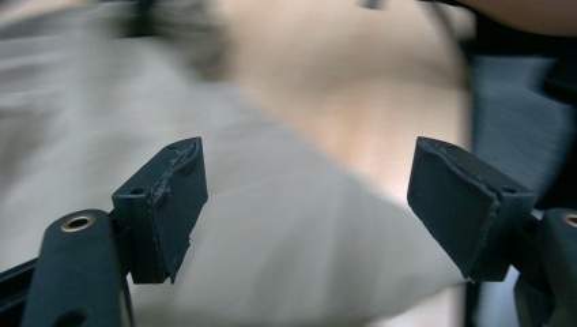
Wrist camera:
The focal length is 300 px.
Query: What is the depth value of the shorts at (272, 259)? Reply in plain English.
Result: The shorts at (272, 259) has a depth from the camera of 8.0 in.
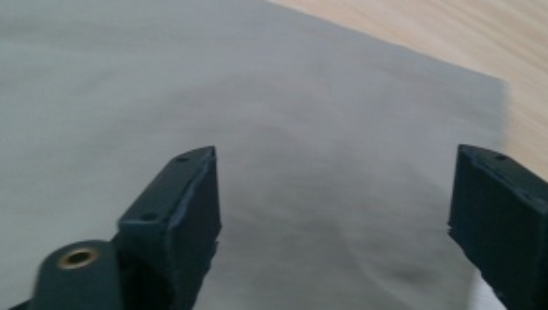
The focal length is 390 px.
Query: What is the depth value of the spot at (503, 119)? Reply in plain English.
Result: The spot at (503, 119) has a depth from the camera of 7.6 in.
